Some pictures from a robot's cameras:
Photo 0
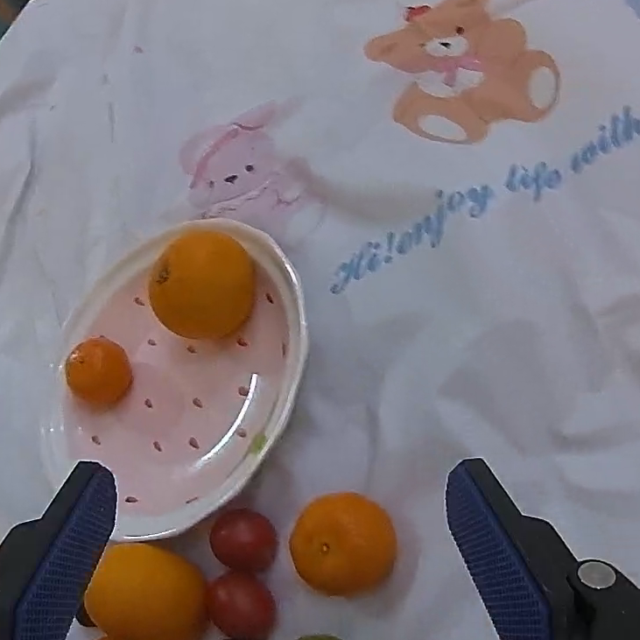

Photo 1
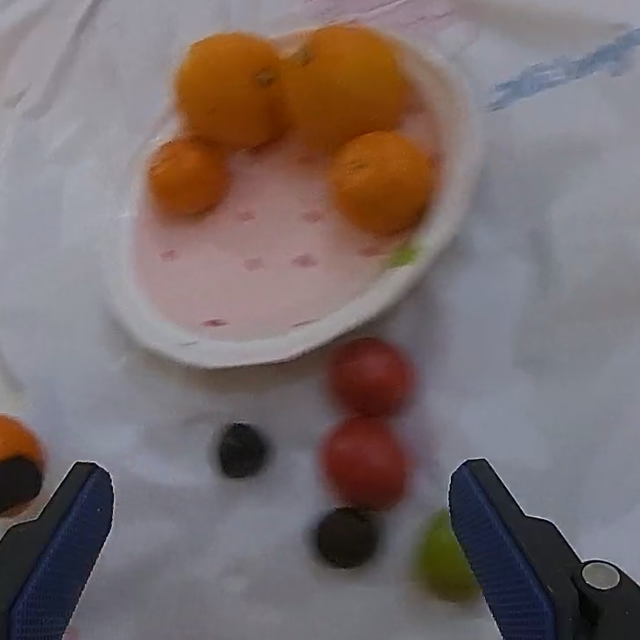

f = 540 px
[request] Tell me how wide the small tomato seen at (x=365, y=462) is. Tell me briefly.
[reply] It measures about 2.9 centimeters.
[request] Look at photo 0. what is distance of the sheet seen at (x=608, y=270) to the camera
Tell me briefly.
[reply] Close to 20.3 centimeters.
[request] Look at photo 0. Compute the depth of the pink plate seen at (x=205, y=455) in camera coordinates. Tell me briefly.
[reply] Close to 28.9 centimeters.
